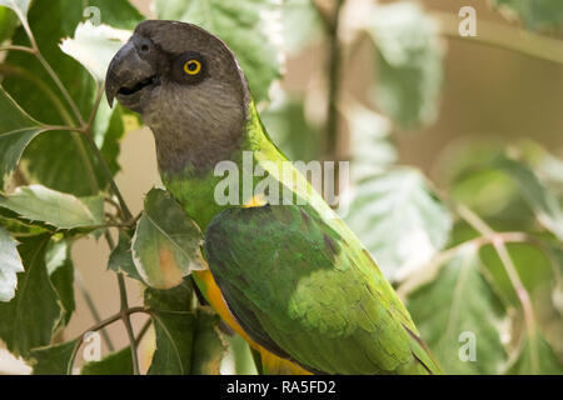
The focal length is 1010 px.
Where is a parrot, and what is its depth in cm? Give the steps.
Pixel: (258, 235)
Edge pixels: (133, 33), (368, 373)
Size in pixels = sqrt((368 - 133)^2 + (373 - 33)^2) = 413 px
Physical size ≈ 14.8 cm
Depth = focal length * physical size / size in pixels = 1010 * 14.8 / 413 = 36.2 cm
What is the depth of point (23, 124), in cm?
34.7
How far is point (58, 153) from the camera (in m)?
0.39
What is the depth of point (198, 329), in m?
0.38
